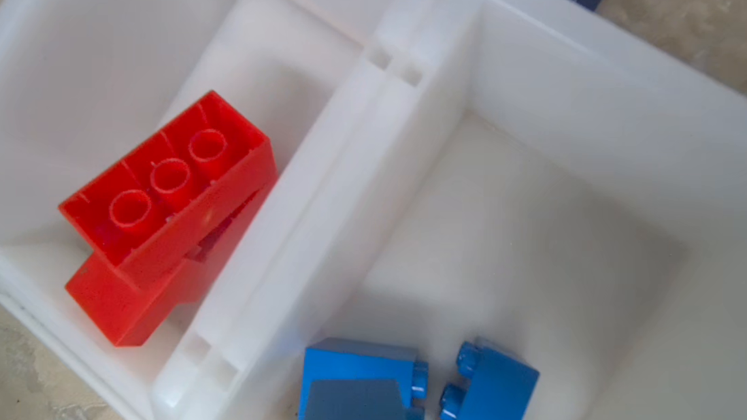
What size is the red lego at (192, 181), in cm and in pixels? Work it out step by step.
Actual span ≈ 6.5 cm
Edge pixels: (94, 256), (260, 131)
Span in the image = √((260 - 94)² + (256 - 131)²) = 208 px
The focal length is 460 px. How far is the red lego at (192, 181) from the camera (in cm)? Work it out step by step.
Depth = focal length · actual span / span in the image = 460 · 6.5 / 208 = 14.4 cm
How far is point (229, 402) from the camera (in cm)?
12.0
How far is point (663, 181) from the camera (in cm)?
14.0
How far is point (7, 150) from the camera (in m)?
0.165
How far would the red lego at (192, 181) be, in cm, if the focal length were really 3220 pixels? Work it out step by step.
Depth = focal length · actual span / span in the image = 3220 · 6.5 / 208 = 100.6 cm
